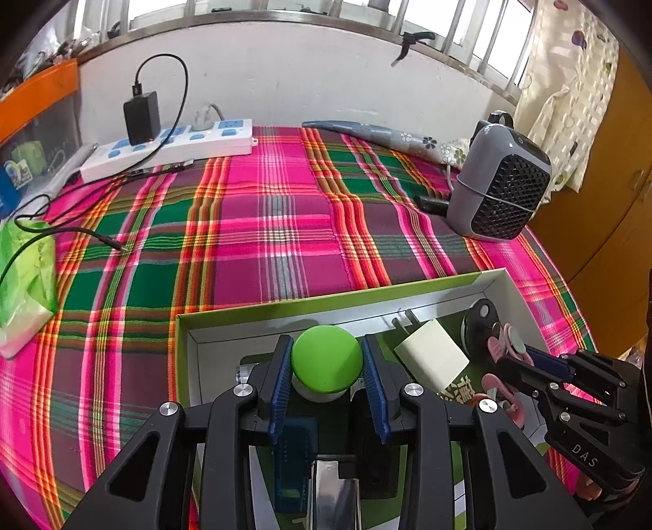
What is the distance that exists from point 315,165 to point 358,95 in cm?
30.4

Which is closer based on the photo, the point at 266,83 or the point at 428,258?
the point at 428,258

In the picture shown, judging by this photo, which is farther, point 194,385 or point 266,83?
point 266,83

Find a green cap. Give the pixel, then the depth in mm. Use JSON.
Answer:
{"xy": [327, 359], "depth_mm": 108}

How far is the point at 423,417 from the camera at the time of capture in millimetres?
63

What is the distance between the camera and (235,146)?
259 millimetres

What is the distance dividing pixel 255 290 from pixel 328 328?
0.068 metres

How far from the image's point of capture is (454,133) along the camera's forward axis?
0.537 metres

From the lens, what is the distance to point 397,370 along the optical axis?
9.1 cm

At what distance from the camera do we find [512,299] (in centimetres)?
16.8

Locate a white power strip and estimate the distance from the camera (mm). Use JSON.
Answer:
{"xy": [167, 148], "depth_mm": 227}

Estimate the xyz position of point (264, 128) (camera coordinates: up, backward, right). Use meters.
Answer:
(0.232, -0.333, -0.095)

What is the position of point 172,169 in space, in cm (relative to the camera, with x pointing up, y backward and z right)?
(12.6, -23.5, -18.0)

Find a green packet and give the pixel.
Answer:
(24, 285)

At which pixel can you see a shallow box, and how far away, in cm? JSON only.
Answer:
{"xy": [326, 304], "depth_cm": 13.3}

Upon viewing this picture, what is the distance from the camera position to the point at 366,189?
267 millimetres

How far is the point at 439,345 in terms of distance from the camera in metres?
0.136

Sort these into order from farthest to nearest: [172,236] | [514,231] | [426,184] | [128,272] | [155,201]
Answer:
[426,184], [514,231], [155,201], [172,236], [128,272]

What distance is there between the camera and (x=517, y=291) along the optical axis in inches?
6.38

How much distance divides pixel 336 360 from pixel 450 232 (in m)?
0.204

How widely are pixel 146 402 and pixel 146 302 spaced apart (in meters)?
0.067

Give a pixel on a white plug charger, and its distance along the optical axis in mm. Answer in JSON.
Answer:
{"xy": [432, 359], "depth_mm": 131}

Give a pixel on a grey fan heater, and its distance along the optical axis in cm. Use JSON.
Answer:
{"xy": [499, 187], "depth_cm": 18.4}
